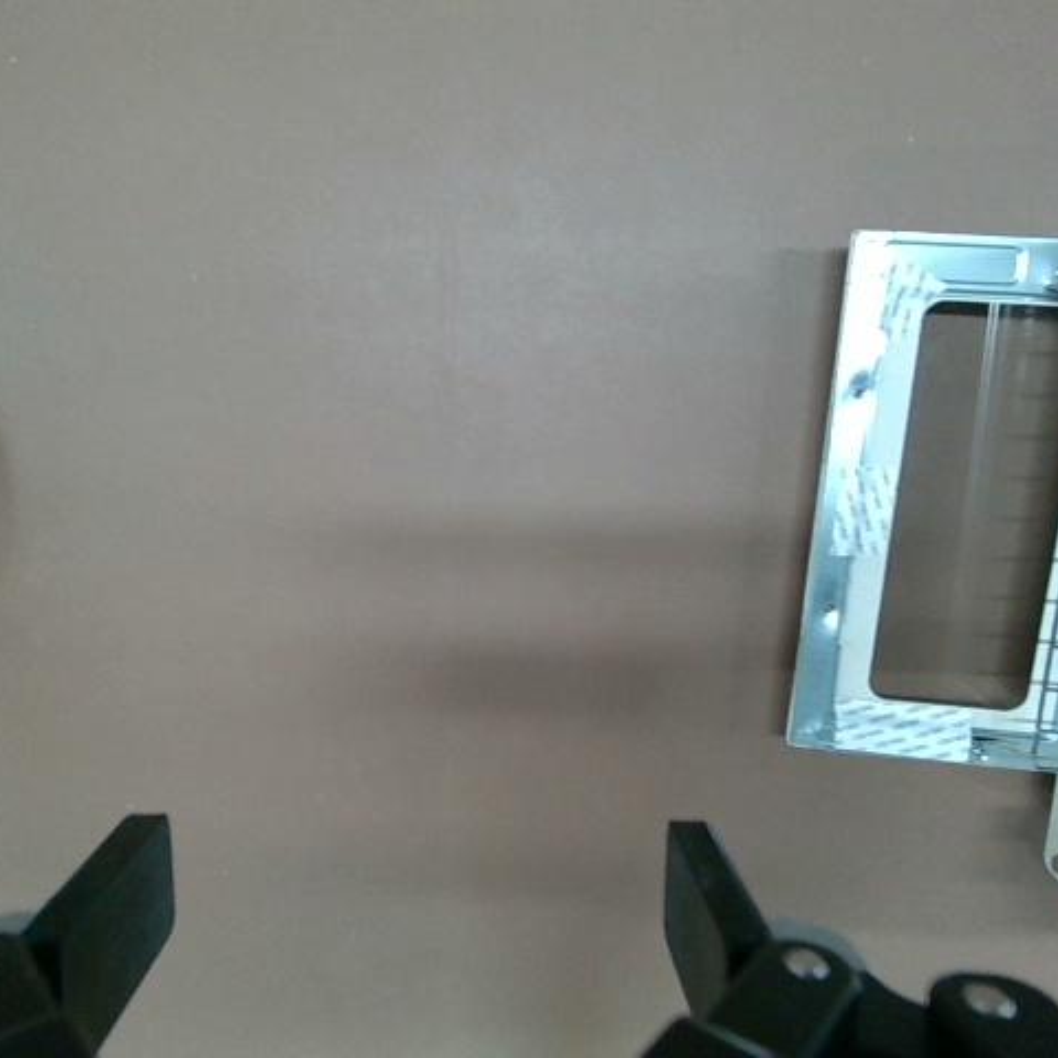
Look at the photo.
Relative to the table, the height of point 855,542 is 0.036 m.
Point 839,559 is 0.036 m above the table.
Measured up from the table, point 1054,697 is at 0.041 m.
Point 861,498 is 0.037 m above the table.
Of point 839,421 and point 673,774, point 673,774 is lower.
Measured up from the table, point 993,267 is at 0.040 m.
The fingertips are 0.375 m off the table.
